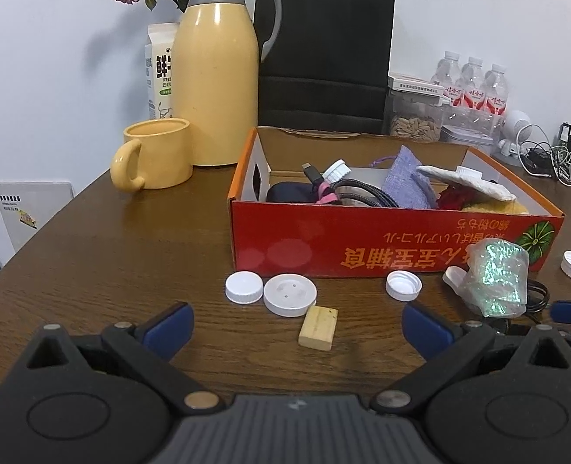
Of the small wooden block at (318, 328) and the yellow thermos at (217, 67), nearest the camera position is the small wooden block.
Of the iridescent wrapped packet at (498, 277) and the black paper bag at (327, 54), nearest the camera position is the iridescent wrapped packet.
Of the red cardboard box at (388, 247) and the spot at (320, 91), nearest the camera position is the red cardboard box at (388, 247).
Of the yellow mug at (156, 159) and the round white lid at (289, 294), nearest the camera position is the round white lid.
